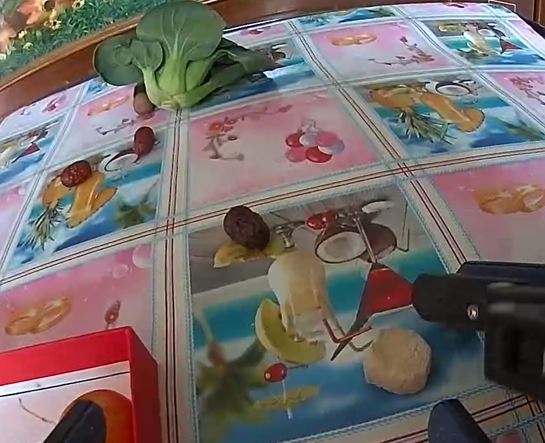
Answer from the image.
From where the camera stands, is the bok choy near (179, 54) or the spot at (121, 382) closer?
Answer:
spot at (121, 382)
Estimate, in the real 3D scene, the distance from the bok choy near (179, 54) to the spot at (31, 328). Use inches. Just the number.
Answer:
10.1
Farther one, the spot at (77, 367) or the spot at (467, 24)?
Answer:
spot at (467, 24)
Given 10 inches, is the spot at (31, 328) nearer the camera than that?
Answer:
Yep.
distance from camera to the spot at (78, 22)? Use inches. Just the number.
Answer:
40.3
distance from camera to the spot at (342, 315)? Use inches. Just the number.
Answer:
6.6
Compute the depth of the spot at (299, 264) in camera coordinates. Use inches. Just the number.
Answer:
7.6
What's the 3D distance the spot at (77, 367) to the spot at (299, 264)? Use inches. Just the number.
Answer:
4.6
